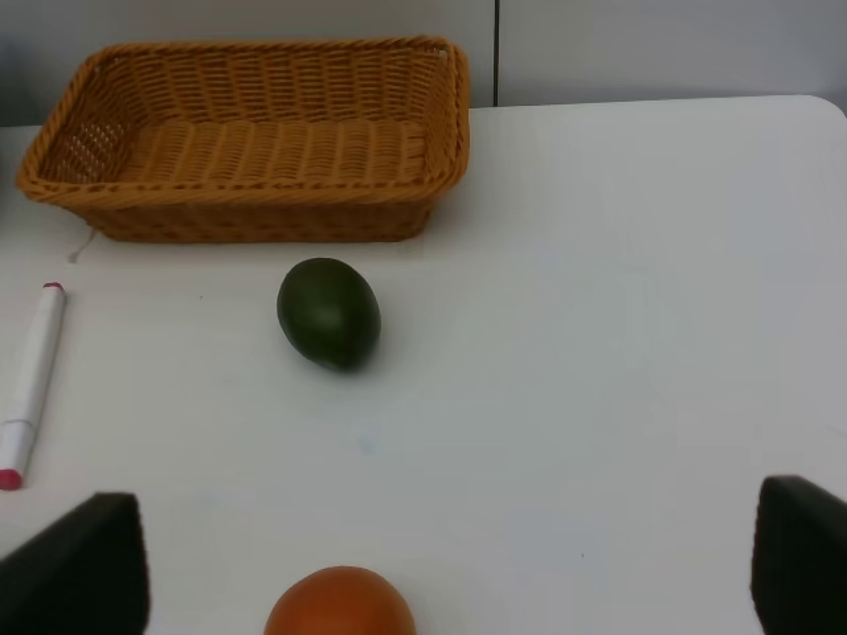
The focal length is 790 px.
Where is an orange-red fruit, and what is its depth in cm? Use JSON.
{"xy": [342, 606], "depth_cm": 33.5}
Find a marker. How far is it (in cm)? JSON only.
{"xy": [31, 381], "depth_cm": 49.0}
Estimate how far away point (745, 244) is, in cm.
56.2
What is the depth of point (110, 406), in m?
0.489
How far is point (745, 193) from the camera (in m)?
0.603
